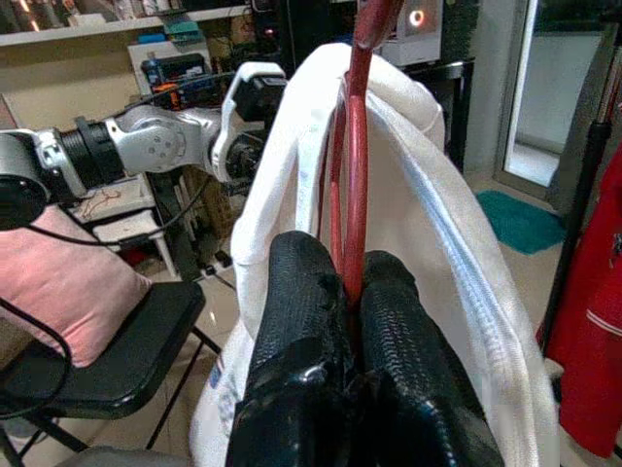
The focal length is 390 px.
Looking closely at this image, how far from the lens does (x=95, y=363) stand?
32.71 inches

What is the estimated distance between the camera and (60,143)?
341 mm

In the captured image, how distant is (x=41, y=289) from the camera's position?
0.800m

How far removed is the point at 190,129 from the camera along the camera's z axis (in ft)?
1.253

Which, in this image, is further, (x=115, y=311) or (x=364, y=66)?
(x=115, y=311)

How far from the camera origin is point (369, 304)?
0.234 feet

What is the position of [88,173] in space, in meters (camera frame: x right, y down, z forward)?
(-0.203, -0.049, 0.359)

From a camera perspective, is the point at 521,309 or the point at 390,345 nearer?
the point at 390,345

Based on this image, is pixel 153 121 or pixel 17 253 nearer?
pixel 153 121

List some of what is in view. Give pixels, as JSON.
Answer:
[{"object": "red hanger", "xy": [357, 147]}]

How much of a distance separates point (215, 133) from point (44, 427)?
84.7 centimetres

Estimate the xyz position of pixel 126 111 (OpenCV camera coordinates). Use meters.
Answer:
(-0.174, -0.111, 0.373)

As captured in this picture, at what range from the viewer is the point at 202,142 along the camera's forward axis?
0.390 metres

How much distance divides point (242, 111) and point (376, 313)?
12.06 inches

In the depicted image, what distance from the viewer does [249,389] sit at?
0.060 m

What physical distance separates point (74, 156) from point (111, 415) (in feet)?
2.067

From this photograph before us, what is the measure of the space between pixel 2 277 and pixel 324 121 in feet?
2.909

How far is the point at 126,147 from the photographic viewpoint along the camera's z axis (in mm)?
362
